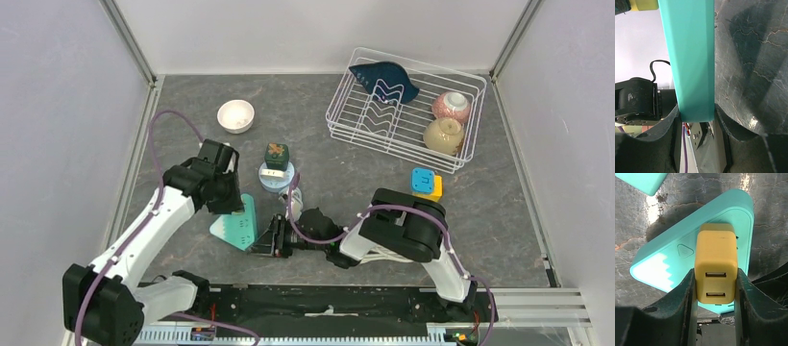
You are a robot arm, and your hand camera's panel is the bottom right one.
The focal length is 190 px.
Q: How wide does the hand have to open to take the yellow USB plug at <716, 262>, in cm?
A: 2.6
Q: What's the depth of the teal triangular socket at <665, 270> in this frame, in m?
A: 0.180
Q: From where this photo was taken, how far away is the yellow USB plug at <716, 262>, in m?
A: 0.116
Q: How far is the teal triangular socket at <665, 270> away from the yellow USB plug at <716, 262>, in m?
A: 0.081
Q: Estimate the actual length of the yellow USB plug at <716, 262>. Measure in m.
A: 0.058
